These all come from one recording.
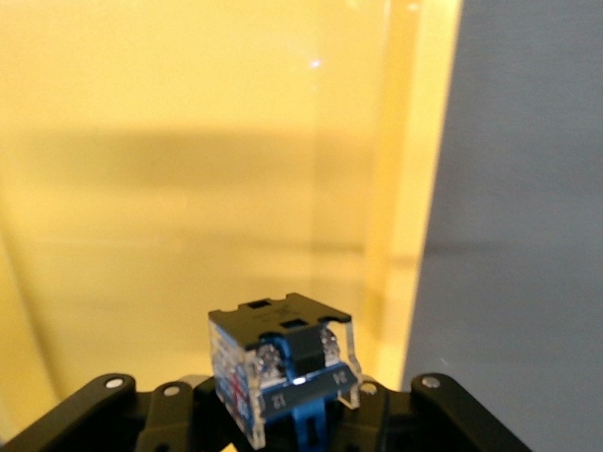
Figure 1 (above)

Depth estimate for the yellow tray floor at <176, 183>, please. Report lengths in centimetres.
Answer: 21.0
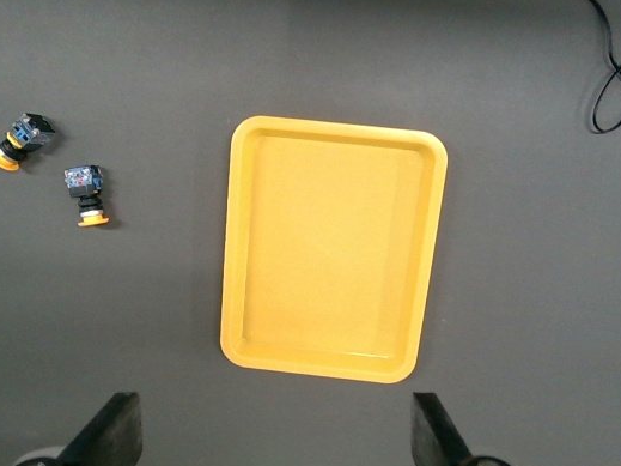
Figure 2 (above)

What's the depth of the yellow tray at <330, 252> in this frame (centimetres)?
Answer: 62.3
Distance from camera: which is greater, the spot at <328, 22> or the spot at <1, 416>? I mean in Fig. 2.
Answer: spot at <1, 416>
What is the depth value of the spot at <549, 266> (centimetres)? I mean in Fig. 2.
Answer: 61.5
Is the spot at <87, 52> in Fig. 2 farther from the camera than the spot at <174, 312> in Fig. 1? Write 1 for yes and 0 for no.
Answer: 1
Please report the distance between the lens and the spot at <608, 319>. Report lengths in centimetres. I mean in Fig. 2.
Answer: 62.5
